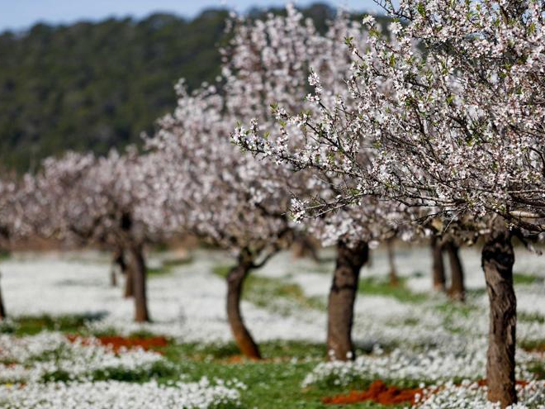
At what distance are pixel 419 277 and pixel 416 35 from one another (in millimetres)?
40991

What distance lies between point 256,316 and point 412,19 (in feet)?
86.5

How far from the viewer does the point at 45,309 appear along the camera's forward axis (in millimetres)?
35576

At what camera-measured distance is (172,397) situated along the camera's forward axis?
15987mm

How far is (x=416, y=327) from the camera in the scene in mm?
28891

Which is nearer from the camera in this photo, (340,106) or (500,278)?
(340,106)

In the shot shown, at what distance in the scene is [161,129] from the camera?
24711mm

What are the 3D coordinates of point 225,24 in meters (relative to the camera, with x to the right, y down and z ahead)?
(-1.41, -5.34, 21.26)

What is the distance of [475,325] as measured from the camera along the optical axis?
28.8 m

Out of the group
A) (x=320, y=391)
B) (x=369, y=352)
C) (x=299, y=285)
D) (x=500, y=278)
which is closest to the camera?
(x=500, y=278)

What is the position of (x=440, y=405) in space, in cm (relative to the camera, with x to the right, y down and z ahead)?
(329, 392, 1385)

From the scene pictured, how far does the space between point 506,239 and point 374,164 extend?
4313 mm

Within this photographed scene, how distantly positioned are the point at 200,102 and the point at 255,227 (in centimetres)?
442

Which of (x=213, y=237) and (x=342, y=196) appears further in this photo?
(x=213, y=237)

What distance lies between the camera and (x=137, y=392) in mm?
16678

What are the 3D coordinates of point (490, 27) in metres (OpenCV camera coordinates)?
(3.09, -2.50, 10.01)

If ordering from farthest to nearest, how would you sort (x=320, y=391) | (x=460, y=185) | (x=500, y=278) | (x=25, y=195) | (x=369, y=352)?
(x=25, y=195) → (x=369, y=352) → (x=320, y=391) → (x=500, y=278) → (x=460, y=185)

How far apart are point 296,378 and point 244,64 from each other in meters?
9.06

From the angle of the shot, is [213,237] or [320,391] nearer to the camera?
[320,391]

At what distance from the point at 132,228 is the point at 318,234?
2201 cm

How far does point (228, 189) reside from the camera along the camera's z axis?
74.4 ft

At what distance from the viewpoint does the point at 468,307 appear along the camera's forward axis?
112ft

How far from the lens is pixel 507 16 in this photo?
10.2 meters
